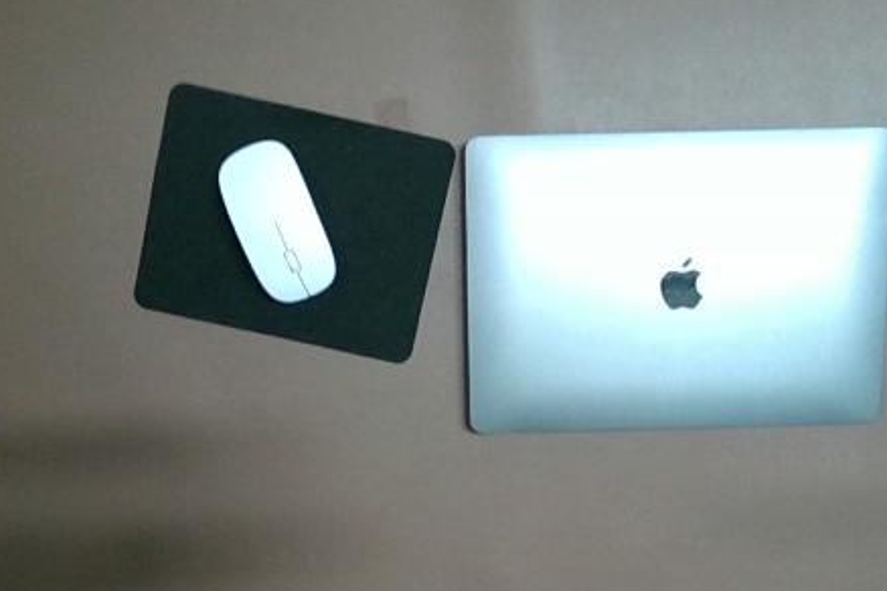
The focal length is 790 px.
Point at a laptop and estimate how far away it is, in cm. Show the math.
Position in the image: (665, 280)
Endpoints: (678, 134), (684, 425)
Size in the image = sqrt((684 - 678)**2 + (425 - 134)**2) = 291 px
Actual size ~ 20.8 cm
Distance from the camera = focal length * actual size / size in the image = 790 * 20.8 / 291 = 56.5 cm
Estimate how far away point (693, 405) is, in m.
0.572
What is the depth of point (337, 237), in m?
0.561
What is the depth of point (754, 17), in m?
0.539
